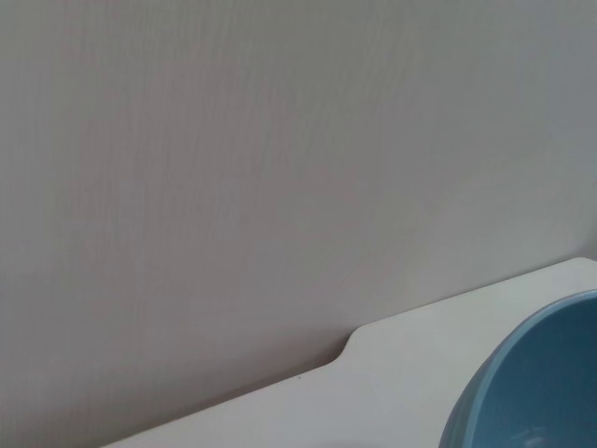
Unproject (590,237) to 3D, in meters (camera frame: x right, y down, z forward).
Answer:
(0.350, 0.013, 0.673)

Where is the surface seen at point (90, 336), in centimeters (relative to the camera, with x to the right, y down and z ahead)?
(-11.1, 6.1, 31.7)

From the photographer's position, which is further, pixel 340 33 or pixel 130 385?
pixel 130 385

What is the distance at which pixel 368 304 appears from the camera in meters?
0.472

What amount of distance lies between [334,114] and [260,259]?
0.339 ft

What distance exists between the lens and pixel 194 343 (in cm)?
37.1

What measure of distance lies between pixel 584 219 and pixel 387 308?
0.283 meters

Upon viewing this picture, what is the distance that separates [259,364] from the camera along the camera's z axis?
1.405 ft

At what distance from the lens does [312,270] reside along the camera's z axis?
399mm

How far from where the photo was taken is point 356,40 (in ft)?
0.983

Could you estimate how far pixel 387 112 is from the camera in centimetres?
34.6

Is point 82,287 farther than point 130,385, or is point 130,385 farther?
point 130,385

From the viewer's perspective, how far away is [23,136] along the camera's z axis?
233 mm

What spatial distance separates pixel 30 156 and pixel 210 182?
9.0cm

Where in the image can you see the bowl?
[541, 383]

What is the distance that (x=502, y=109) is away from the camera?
415 millimetres

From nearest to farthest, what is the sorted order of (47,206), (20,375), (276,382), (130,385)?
1. (47,206)
2. (20,375)
3. (130,385)
4. (276,382)

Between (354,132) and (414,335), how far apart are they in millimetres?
225
